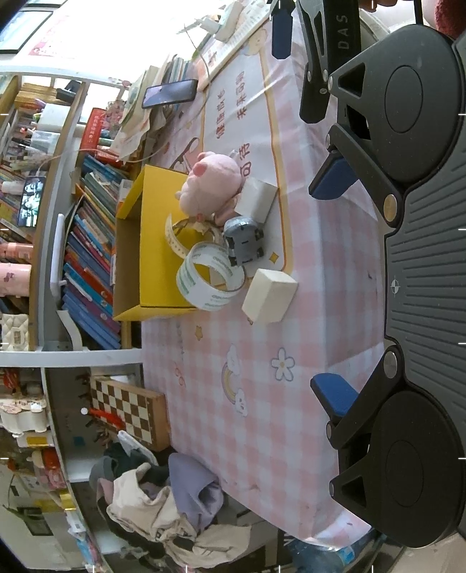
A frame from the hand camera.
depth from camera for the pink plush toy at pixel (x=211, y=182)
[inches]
about 13.4 in
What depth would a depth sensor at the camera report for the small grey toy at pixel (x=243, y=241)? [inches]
about 12.1 in
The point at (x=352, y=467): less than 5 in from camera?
yes
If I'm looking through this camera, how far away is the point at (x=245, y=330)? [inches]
about 14.1 in
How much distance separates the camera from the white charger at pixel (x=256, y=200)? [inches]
about 12.4 in
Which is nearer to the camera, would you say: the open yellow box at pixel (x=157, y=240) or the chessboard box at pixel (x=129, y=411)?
the open yellow box
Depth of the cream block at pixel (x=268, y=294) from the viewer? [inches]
about 10.7 in
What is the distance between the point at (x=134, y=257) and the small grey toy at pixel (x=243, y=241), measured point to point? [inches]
about 13.9 in
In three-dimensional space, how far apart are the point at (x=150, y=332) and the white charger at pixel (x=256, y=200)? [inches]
about 18.9 in
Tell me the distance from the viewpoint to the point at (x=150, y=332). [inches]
about 25.6 in
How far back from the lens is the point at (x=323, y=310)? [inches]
about 10.4 in
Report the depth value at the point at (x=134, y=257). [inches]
about 22.0 in
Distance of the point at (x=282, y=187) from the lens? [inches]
about 12.4 in
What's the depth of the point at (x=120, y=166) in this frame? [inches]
about 31.3 in
